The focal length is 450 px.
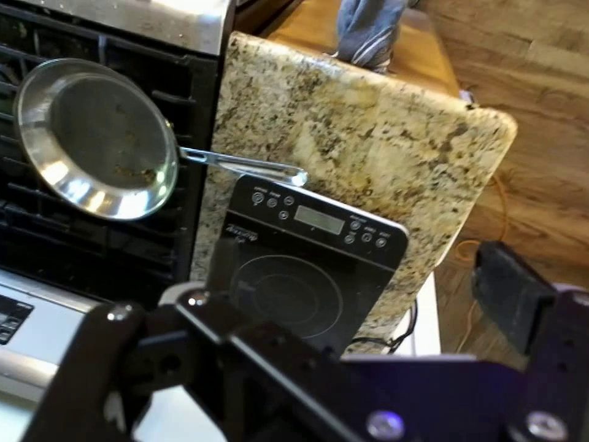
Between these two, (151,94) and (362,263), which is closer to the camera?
(151,94)

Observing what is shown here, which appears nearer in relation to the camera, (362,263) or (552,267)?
(362,263)

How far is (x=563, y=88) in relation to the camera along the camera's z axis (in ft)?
4.754

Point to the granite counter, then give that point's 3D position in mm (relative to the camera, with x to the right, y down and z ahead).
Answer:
(346, 129), at (77, -137, 677)

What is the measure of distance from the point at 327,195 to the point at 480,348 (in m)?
1.813

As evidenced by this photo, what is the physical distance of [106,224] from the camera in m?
0.851

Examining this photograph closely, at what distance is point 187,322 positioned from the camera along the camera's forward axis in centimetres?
10.8

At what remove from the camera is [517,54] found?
1.413m

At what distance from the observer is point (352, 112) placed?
66.2 centimetres

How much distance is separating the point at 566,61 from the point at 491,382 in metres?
1.614

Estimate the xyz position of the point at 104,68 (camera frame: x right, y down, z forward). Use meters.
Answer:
(-0.273, -0.219, 0.635)

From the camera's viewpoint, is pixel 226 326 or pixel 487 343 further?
pixel 487 343

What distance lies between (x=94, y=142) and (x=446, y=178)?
1.854ft

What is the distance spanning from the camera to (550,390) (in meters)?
0.079

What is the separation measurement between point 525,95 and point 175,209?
123.2cm

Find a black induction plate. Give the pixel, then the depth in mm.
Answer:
(308, 267), 766 mm

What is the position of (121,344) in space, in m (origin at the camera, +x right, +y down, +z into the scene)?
(-0.039, 0.028, 0.099)

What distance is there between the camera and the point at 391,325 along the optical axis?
2.947ft

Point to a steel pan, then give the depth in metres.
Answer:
[98, 138], 0.723 metres

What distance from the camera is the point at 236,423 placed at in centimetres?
10.1
